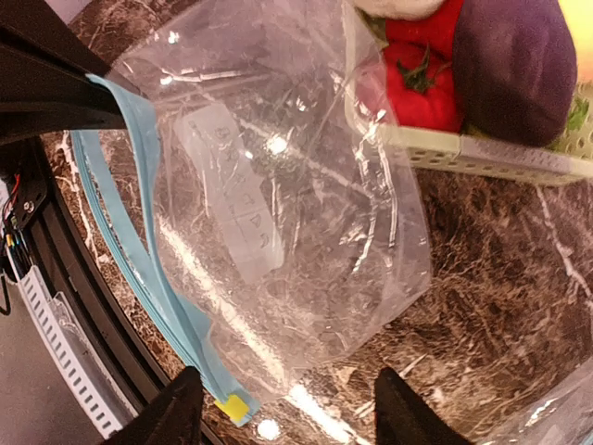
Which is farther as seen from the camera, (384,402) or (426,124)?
(426,124)

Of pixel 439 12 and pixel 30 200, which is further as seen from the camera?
pixel 30 200

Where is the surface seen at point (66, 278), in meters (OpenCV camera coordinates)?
(-0.233, 0.058, 0.275)

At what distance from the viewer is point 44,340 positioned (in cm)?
26.8

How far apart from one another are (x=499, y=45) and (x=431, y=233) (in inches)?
5.81

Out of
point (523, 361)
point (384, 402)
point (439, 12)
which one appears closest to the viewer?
point (384, 402)

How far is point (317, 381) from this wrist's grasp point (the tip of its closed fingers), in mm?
150

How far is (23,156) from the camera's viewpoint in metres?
0.292

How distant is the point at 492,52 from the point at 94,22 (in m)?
0.466

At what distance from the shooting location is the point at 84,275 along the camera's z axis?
26.9cm

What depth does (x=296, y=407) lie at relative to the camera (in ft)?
0.733

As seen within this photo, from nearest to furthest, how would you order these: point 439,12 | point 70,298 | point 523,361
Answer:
point 439,12 < point 523,361 < point 70,298

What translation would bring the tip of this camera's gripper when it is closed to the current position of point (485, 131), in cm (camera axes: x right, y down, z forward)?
(10.6, -10.1, 5.0)

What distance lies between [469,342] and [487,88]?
0.187 meters

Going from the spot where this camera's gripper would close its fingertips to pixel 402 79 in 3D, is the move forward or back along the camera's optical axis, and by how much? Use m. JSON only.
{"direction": "forward", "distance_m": 0.082}

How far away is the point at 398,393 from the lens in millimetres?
77

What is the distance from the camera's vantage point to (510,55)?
106 millimetres

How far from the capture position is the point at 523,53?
10.2 cm

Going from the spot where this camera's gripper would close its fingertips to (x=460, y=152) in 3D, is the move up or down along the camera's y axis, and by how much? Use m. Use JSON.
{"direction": "up", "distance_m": 0.089}

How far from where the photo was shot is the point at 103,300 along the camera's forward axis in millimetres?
262

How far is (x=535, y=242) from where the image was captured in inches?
8.23

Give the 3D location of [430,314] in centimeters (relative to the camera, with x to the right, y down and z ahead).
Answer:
(10.8, 6.9, 21.8)

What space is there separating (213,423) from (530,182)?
13.18 inches

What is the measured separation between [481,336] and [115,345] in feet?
1.047

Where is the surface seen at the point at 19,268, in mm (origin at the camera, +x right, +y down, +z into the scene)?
(-326, 55, 289)

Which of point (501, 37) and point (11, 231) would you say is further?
point (11, 231)
